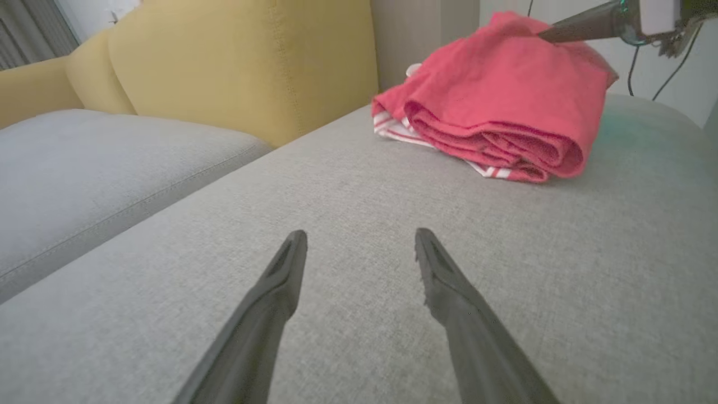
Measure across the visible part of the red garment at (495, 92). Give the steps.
Real span ≈ 16.9 cm
Endpoints: (423, 63), (596, 132)
Span in the image = √((596 − 423)² + (132 − 63)²) = 186 px
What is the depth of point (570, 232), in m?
0.164
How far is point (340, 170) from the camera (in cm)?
25.5
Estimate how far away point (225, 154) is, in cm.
49.7
